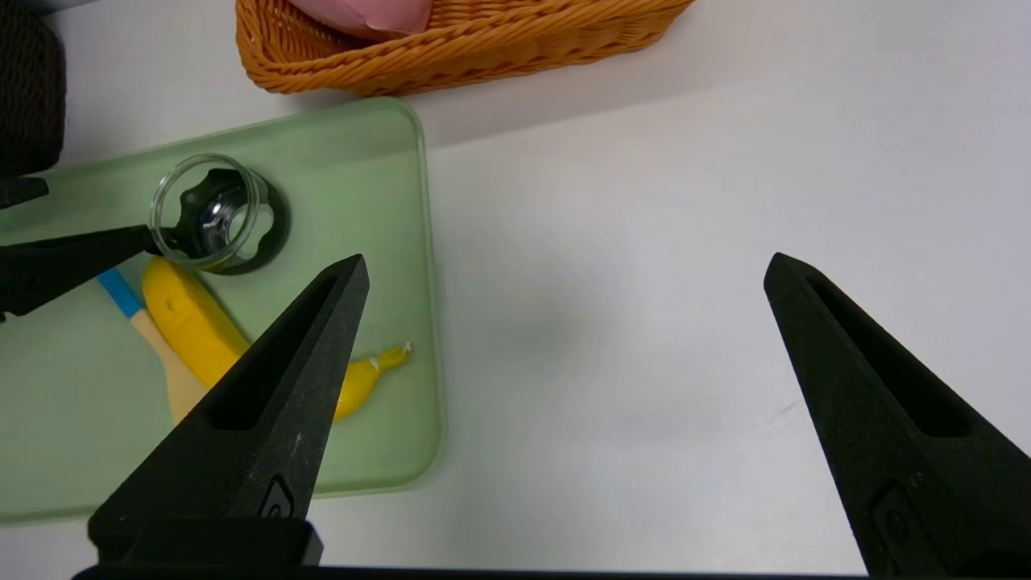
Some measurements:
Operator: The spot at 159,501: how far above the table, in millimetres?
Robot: 272 mm
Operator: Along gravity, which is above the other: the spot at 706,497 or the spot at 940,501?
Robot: The spot at 940,501
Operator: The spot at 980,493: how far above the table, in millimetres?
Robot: 253 mm
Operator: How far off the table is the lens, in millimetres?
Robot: 328 mm
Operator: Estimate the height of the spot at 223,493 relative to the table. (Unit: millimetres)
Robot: 269 mm
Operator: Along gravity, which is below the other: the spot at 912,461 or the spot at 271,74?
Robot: The spot at 271,74
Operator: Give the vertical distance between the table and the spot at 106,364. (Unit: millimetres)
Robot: 0 mm
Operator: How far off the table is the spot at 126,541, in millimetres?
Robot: 275 mm
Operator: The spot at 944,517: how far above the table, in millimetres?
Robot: 252 mm
